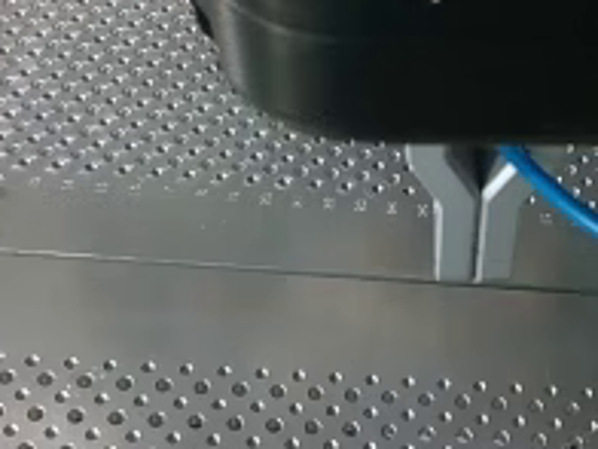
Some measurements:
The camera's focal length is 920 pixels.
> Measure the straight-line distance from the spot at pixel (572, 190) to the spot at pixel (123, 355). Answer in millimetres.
301 millimetres
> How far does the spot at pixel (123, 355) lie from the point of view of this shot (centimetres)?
51.5 centimetres
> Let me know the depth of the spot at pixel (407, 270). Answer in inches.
21.8 inches
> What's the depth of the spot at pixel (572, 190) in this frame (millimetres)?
599 millimetres
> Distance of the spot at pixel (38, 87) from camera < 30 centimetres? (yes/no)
no
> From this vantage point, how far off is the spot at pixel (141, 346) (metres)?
0.518 metres
